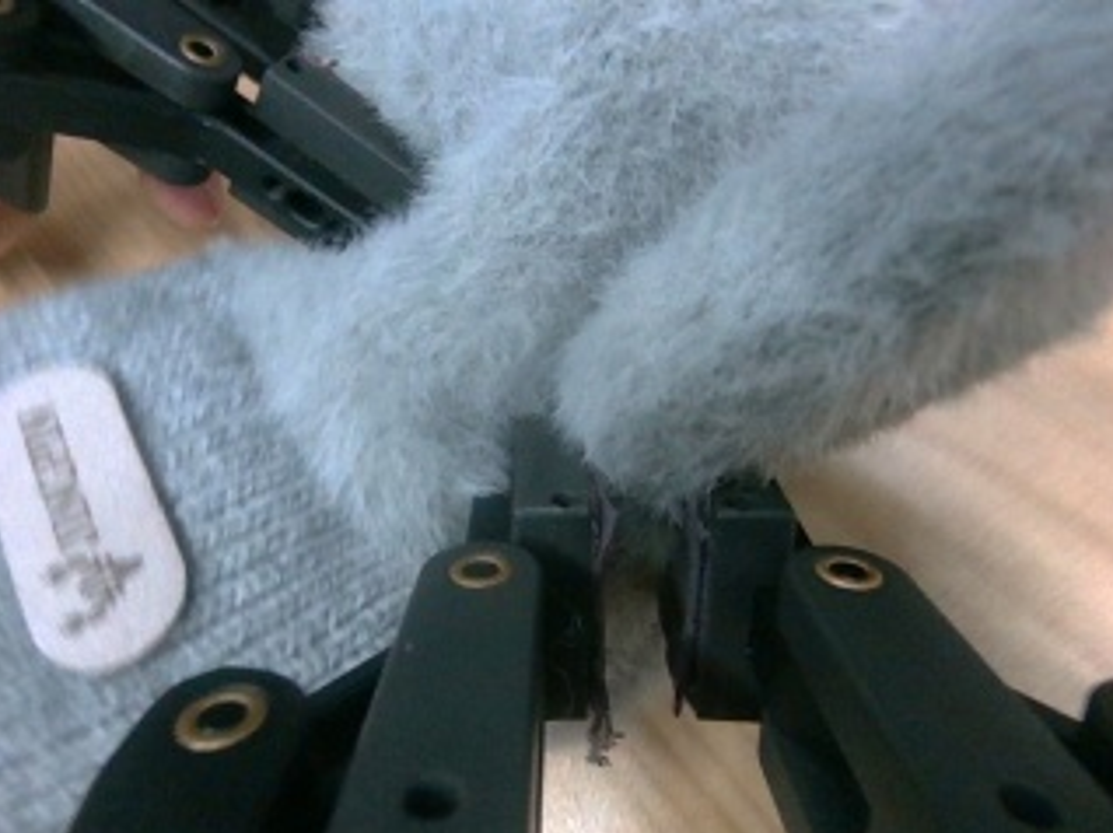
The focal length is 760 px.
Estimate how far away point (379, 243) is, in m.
0.10
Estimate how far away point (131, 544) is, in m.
0.15
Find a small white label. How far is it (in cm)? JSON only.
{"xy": [89, 547], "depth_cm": 15.0}
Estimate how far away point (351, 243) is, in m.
0.11
